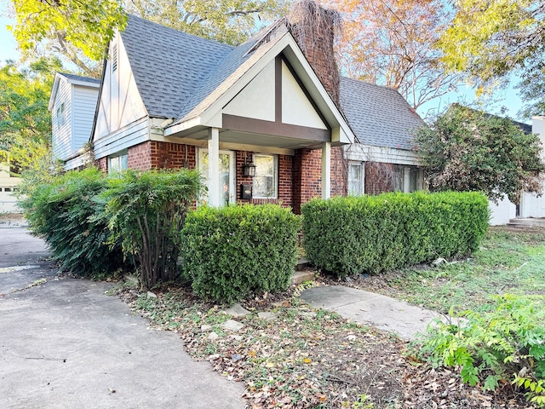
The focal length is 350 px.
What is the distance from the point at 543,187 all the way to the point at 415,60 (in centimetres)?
1183

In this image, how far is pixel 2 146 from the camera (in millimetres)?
18969

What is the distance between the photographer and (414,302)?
204 inches

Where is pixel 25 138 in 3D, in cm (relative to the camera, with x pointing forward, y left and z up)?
(2192, 1546, 412)

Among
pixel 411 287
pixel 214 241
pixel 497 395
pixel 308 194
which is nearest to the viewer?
pixel 497 395

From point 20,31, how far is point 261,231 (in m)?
7.32

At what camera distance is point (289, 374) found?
301 centimetres

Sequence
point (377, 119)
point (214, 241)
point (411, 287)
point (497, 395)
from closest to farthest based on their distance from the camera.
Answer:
point (497, 395) < point (214, 241) < point (411, 287) < point (377, 119)

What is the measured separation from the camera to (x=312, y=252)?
21.7 ft

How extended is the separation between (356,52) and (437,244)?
1734 centimetres

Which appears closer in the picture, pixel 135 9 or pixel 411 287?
pixel 411 287

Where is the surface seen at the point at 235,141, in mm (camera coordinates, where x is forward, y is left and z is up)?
(8547, 903, 1525)

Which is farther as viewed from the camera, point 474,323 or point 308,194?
point 308,194

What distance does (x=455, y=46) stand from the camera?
11281 mm

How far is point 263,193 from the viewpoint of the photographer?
31.2 feet

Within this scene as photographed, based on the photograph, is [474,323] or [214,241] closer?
[474,323]

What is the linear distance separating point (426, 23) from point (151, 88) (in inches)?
706

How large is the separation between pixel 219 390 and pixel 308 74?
20.8 feet

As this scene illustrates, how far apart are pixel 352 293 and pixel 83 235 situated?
4.89 meters

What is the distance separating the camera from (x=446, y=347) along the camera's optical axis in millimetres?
2730

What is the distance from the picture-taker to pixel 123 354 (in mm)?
3514

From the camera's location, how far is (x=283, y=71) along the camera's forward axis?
24.5 ft

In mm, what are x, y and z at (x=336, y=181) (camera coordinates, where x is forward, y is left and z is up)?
(10602, -1943, 682)
